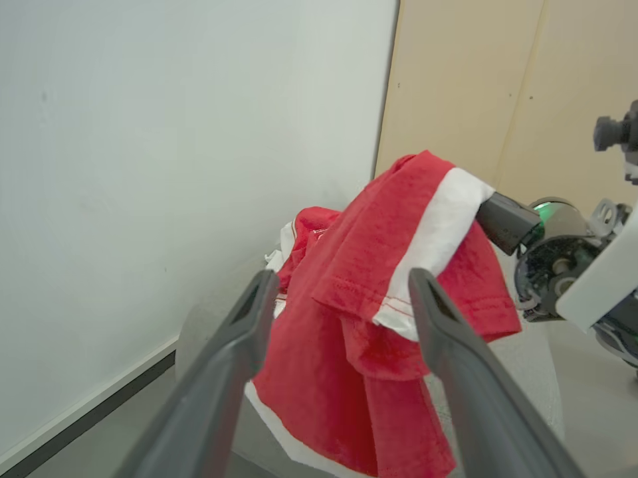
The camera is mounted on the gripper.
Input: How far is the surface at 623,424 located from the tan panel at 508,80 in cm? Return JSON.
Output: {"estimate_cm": 117}
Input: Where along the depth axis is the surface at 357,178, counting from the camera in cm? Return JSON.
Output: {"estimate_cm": 149}
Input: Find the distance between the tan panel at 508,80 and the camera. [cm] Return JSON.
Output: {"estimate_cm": 120}
